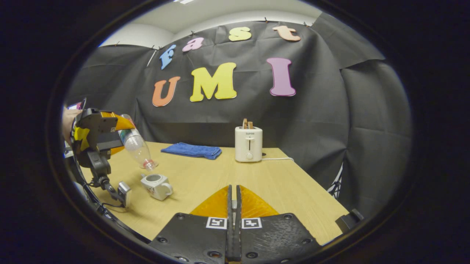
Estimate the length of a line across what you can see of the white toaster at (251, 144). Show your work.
Real size ≈ 12.3 cm
Opposite edges: (234, 144), (261, 144)
Apparent size = 261 - 234 = 27 px
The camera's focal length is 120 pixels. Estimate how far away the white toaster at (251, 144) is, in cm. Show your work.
Distance = focal length * real size / apparent size = 120 * 12.3 / 27 = 54.7 cm
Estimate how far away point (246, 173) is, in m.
0.416
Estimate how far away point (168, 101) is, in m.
0.835
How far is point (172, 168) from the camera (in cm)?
42.2
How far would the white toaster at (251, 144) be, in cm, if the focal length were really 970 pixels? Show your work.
Distance = focal length * real size / apparent size = 970 * 12.3 / 27 = 441.9 cm
